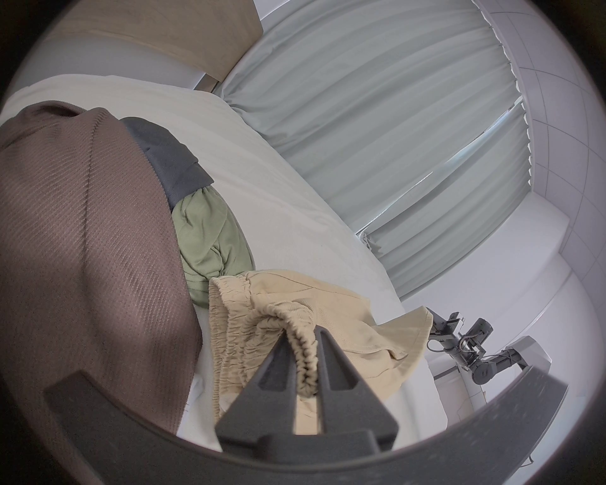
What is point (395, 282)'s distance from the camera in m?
1.720

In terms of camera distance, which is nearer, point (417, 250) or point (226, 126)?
point (226, 126)

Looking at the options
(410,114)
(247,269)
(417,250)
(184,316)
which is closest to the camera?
(184,316)

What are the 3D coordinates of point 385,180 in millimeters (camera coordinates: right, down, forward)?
(600, -453, 1077)

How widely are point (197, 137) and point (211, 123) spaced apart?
0.175 metres

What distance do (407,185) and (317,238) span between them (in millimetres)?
1047

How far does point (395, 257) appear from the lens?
155.5cm

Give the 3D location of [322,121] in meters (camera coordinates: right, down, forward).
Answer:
(0.118, -0.747, 0.865)

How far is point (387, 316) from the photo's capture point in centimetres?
59.3

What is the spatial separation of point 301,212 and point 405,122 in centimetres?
101.0

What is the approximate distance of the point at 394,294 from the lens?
1128mm

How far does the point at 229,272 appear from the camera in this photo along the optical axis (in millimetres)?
149

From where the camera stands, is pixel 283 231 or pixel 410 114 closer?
pixel 283 231

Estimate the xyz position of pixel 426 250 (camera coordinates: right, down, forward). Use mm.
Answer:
(1303, 82, 1481)

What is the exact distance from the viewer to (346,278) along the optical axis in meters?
0.477

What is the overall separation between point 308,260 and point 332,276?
91 mm

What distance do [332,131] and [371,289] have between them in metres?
0.928

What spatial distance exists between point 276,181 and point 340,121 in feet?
2.336

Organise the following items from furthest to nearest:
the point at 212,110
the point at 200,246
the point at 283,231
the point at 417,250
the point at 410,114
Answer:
the point at 417,250
the point at 410,114
the point at 212,110
the point at 283,231
the point at 200,246

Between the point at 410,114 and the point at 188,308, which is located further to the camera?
the point at 410,114

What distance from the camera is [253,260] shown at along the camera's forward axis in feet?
0.621

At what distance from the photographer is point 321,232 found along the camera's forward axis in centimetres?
56.6

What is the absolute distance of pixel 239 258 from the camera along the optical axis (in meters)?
0.166
